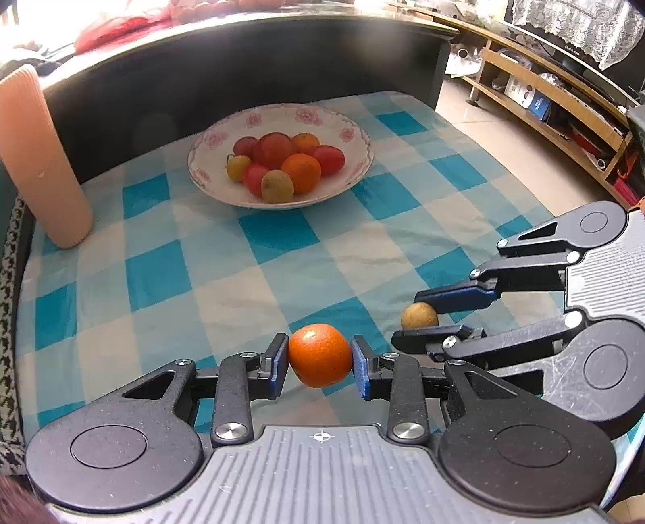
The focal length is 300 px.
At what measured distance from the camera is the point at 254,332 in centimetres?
19.5

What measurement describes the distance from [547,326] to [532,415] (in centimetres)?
5.5

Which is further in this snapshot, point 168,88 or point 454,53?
point 454,53

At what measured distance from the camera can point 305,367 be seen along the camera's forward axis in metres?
0.129

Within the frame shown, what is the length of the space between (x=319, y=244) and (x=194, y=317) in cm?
11.2

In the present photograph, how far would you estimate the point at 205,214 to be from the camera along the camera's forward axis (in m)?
0.253

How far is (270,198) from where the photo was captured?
0.228 meters

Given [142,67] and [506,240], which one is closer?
[506,240]

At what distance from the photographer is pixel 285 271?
8.83 inches

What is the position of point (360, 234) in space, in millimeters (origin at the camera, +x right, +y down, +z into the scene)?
(32, -32, 248)

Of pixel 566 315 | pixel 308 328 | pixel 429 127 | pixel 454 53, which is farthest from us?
pixel 454 53

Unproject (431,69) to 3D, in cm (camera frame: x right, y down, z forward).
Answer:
(17.9, -33.1, 38.6)

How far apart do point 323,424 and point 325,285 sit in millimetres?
98

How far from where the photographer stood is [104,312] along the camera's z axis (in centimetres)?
19.0

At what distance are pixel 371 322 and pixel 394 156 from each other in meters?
0.202

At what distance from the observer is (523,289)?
137mm

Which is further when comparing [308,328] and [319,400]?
[319,400]

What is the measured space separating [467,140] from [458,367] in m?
0.363

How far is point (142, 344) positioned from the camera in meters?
0.182

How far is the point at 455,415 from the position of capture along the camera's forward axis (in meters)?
0.075

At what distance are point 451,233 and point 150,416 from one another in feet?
0.857

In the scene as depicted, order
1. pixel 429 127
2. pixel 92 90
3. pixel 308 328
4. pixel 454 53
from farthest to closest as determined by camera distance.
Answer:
pixel 454 53
pixel 429 127
pixel 92 90
pixel 308 328

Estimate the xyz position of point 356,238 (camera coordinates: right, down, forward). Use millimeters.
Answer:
(28, -28, 246)
